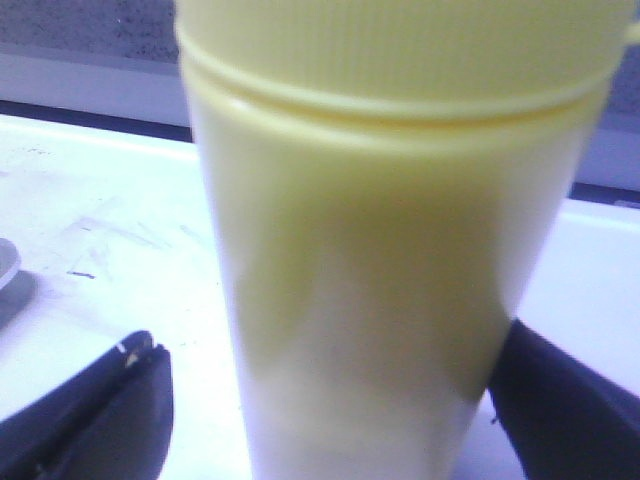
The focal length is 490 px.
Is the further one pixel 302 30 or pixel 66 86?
pixel 66 86

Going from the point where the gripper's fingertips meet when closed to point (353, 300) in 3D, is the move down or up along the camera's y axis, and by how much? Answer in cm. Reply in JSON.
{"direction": "up", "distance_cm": 2.0}

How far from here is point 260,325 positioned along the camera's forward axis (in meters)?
0.10

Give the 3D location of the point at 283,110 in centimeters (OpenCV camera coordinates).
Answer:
(-0.5, -1.7, 7.1)

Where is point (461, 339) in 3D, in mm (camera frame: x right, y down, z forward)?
(27, 21, 93)

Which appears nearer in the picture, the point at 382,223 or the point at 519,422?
the point at 382,223

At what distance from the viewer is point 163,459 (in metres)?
0.12

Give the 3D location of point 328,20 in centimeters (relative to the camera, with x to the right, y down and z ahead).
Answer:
(0.1, -2.7, 6.3)

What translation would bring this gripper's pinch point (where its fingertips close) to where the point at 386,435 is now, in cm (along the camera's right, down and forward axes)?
(1.2, 1.2, -1.1)

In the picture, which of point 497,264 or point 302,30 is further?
point 497,264

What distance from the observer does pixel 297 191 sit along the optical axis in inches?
2.88

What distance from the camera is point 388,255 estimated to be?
7.5 cm

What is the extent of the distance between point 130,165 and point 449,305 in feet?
0.95

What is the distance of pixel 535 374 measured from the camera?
9.3cm

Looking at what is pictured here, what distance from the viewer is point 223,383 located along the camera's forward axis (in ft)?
0.65

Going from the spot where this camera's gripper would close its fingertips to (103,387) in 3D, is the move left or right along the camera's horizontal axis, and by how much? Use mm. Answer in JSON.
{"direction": "left", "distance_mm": 40}

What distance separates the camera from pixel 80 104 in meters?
0.36

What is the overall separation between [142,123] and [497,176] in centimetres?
32.5

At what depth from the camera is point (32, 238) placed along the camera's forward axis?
0.868ft

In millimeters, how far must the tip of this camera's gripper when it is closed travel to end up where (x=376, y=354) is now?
31

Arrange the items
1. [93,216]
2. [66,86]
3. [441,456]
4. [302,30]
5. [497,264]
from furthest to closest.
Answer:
[66,86] → [93,216] → [441,456] → [497,264] → [302,30]

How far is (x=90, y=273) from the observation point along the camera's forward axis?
24.4 cm

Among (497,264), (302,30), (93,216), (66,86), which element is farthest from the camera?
(66,86)

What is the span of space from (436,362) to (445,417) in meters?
0.02

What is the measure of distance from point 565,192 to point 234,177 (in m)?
0.06

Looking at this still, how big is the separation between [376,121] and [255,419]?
0.09 metres

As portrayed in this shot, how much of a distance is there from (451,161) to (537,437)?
0.193 ft
